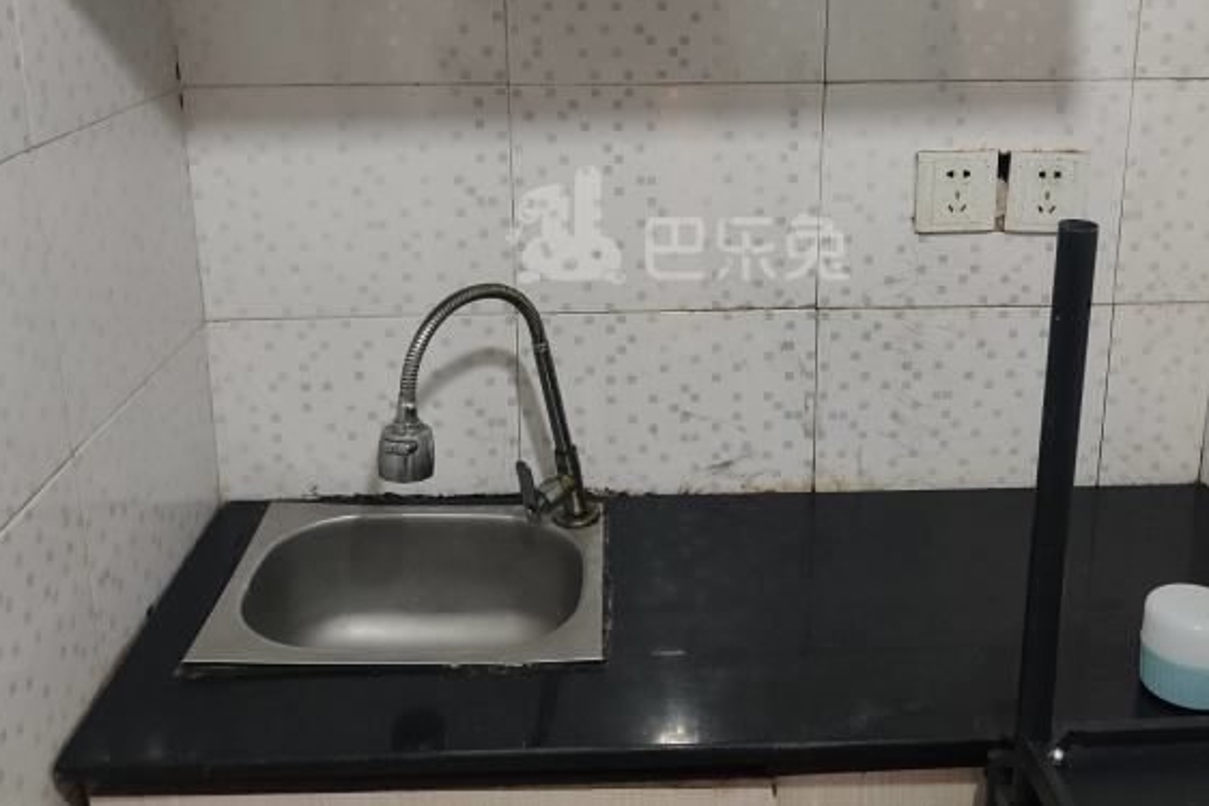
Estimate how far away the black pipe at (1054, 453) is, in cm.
86.3
